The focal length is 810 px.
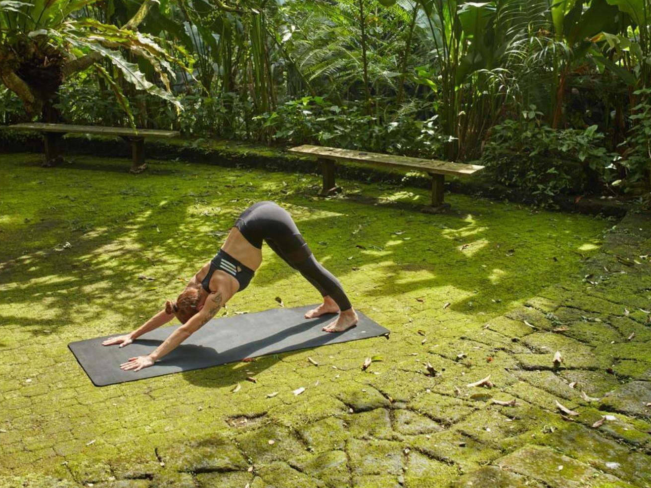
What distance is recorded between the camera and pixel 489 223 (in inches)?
269

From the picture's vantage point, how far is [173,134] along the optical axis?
882cm

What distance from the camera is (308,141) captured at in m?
9.32

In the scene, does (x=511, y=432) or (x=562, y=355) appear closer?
(x=511, y=432)

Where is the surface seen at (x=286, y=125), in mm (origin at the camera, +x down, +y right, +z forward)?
(-1343, -440, 9231)

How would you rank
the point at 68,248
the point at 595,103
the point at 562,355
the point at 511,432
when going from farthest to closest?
the point at 595,103, the point at 68,248, the point at 562,355, the point at 511,432

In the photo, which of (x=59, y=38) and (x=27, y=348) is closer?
(x=27, y=348)

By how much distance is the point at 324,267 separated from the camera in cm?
579

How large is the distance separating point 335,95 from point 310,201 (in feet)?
9.39

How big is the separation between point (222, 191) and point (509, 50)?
10.2 ft

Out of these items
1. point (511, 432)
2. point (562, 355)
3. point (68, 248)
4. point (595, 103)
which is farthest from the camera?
point (595, 103)

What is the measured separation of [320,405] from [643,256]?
9.67 feet

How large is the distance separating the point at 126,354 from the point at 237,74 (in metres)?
7.02

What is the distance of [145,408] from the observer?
371 cm

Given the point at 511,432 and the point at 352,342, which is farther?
the point at 352,342

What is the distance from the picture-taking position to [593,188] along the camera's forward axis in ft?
24.0

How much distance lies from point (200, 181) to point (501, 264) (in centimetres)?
407

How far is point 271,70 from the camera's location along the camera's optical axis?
1026 cm

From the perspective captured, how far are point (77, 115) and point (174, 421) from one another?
799 centimetres

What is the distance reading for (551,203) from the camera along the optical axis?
7.23 m

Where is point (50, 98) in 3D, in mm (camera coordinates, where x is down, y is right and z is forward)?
(-1416, -2675, 7955)

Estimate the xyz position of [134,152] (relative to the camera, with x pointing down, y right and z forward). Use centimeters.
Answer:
(-103, -214, 916)

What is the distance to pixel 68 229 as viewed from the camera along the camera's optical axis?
6.81 meters
